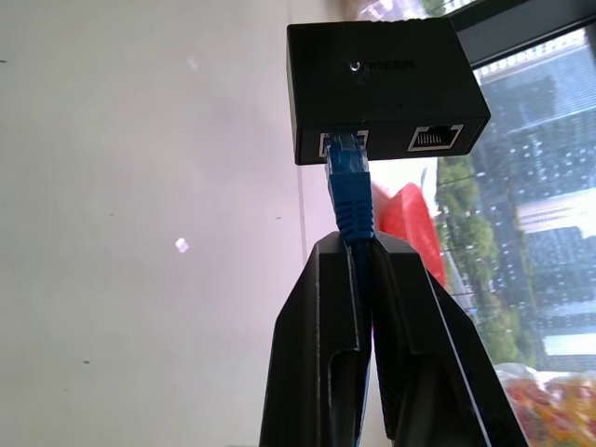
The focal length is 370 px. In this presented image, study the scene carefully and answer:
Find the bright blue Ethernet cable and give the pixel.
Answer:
(353, 199)

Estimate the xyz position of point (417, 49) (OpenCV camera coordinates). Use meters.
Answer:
(0.038, -0.053, 0.111)

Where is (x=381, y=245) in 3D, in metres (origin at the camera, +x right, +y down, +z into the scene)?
(0.019, 0.005, 0.081)

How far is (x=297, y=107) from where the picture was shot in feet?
0.334

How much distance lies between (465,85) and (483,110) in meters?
0.010

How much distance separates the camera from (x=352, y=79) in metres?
0.106

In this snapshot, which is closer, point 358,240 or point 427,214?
point 358,240

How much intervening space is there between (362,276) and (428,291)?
0.060 ft

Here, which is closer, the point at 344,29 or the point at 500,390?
the point at 500,390

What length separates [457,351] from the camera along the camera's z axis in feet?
0.202

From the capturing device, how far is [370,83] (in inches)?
4.15

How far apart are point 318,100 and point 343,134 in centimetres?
1.2

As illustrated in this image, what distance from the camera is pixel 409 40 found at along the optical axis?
0.113m

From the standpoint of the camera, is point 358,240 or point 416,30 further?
point 416,30

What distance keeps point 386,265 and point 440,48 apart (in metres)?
0.077

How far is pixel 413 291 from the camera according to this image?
67 mm

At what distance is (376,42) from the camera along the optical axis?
0.112 m

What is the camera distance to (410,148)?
111 mm
